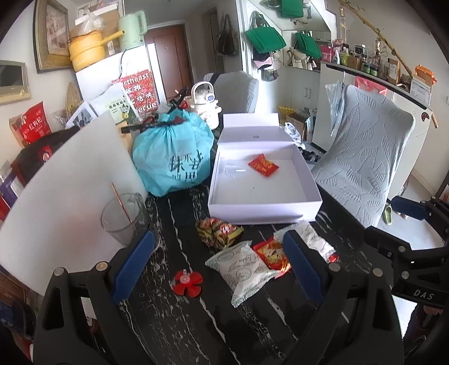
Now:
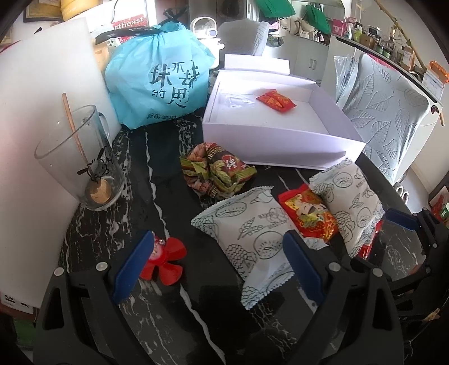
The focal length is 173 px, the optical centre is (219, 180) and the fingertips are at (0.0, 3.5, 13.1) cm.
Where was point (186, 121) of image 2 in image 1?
[197, 190]
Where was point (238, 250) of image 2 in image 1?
[229, 277]
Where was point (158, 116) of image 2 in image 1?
[176, 188]
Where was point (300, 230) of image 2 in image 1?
[267, 264]
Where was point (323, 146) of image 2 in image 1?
[287, 211]
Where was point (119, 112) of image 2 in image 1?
[146, 183]
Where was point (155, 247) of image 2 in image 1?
[186, 277]
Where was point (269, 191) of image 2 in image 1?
[248, 244]
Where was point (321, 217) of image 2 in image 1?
[280, 256]
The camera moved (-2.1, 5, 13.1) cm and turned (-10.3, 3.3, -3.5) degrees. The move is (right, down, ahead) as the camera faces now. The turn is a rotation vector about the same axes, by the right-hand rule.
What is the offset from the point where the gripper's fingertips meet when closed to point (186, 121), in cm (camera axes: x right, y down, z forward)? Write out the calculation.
Match in image 1: (197, 190)
Lens distortion: too large to triangulate
Depth: about 29.2 cm
Right of the camera: about -5.8 cm
Down from the camera: about -10.4 cm
Offset = (right, down, depth) - fingertips = (-5.8, -10.4, 29.2) - (0.0, 3.5, 13.1) = (-5.8, -13.9, 16.1) cm
Is that point where the fingertips would close? no
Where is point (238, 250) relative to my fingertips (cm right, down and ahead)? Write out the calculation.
Match in image 1: (229, 277)
Lens distortion: noticeable, but triangulation still works here
Without the rotation = (229, 277) rotated by (10.3, -3.3, 3.5) degrees = (214, 240)
Parallax in x = 214 - 238 = -24 px
Pixels from centre = 214 - 219 = -5 px
Depth = (focal length * move right - pixels from centre * move ahead) / parallax = (173 * (-2.1) - (-5) * 13.1) / (-24) = (-363.3 - (-65.5)) / (-24) = -297.8 / (-24) = 12.4 cm
Right of the camera: about 1.5 cm
Down from the camera: about 5.3 cm
Offset = (right, down, depth) - fingertips = (1.5, 5.3, 12.4) - (0.0, 3.5, 13.1) = (1.5, 1.8, -0.7) cm
Is that point where the fingertips would close? maybe
